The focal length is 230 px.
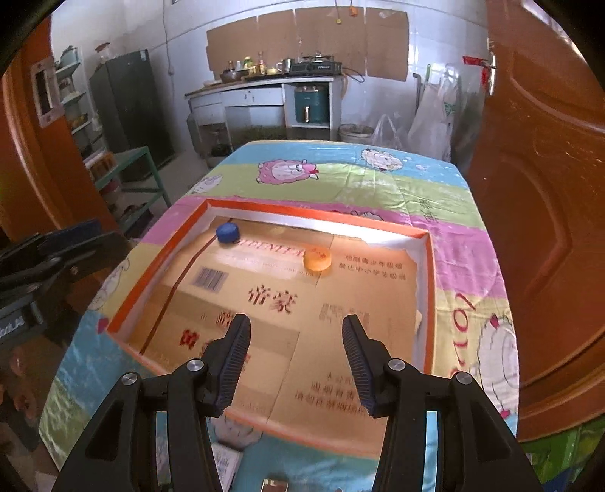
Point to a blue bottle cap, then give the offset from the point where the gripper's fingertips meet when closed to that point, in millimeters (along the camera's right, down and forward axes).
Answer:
(227,232), offset (-90, -70, 155)

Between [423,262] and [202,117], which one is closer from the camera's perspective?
[423,262]

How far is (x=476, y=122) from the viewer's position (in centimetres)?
89.1

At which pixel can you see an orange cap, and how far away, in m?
[317, 258], 0.241 m

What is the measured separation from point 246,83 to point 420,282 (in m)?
1.662

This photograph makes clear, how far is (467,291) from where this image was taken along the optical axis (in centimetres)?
21.5

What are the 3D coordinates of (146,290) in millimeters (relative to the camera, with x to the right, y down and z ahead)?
(-178, 37, 232)

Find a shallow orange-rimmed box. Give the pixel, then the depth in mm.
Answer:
(159,261), 248 mm

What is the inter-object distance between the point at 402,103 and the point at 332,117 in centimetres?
64.2

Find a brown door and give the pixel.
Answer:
[548, 189]

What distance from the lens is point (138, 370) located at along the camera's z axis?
179mm

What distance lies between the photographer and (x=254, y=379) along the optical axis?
0.579 ft

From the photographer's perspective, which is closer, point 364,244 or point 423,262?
point 423,262

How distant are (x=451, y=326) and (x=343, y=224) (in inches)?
6.55

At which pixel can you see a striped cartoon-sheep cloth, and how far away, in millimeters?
[378,189], 353 millimeters

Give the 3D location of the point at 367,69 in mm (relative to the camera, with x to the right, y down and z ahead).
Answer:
(544, -1494, 1329)

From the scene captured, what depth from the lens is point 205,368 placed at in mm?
73

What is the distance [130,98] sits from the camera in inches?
57.67

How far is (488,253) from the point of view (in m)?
0.249

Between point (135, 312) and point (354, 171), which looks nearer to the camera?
point (135, 312)

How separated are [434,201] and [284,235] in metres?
0.255

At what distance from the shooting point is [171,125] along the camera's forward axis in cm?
214.4
